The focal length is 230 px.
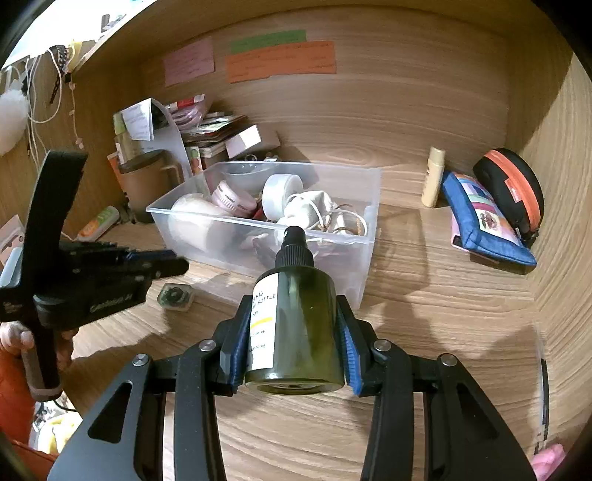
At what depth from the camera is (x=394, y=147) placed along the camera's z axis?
0.34m

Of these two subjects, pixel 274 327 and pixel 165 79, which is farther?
pixel 165 79

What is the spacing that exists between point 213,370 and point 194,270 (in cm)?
20.7

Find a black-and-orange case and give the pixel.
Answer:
[513,189]

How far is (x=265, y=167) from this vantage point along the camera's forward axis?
32.3cm

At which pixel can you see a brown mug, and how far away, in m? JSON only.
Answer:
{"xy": [146, 185], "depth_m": 0.315}

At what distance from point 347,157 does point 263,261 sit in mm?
271

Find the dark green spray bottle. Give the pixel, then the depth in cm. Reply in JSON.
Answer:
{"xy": [296, 315], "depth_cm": 8.2}

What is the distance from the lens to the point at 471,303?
0.18m

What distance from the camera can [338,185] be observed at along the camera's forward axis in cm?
30.0

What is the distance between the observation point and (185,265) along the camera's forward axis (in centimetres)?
20.0

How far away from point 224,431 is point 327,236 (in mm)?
163

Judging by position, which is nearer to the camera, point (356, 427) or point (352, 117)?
point (356, 427)

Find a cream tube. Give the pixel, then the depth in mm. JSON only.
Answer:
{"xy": [434, 178], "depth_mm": 299}

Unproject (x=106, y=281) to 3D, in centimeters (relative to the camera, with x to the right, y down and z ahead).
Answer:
(-12.1, 2.3, 11.1)

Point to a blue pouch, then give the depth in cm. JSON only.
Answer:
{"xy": [485, 222], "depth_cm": 19.3}

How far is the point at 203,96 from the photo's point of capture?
13.62 inches

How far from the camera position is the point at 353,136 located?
1.158ft

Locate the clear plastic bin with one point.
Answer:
(259, 237)

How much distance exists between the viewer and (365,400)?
0.431 ft

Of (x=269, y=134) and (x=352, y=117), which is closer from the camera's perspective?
(x=352, y=117)

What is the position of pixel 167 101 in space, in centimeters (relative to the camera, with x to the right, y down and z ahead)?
(-29.6, -34.5, 40.2)

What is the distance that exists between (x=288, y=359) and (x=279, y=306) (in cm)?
2.2
